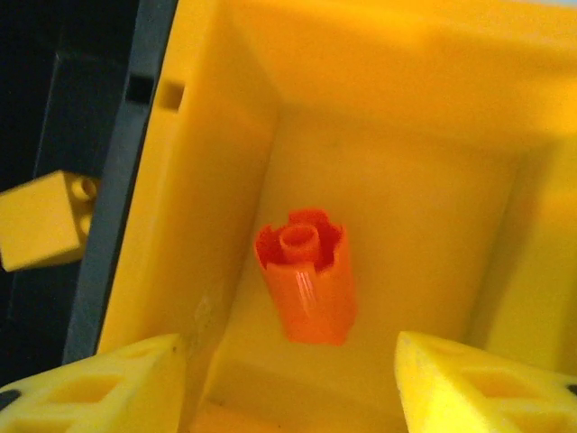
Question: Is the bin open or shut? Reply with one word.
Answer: Open

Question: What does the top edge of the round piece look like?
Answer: Its rim is notched, with gaps between raised sections.

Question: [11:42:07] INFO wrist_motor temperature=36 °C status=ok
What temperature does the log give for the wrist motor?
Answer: 36 °C

Question: Depth-wise, which is further back, point 141,254 or the small orange lego near 305,284?
Answer: small orange lego near 305,284

Question: Depth estimate for the yellow-orange bin near 389,117, please. Give it in cm. Roughly is fine. Number only.
Answer: 13

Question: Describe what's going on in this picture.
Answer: A gripper with two yellow fingers is held over a yellow-orange bin that has a round orange-red piece inside. To the left, a yellow block sits in a dark area outside the bin.

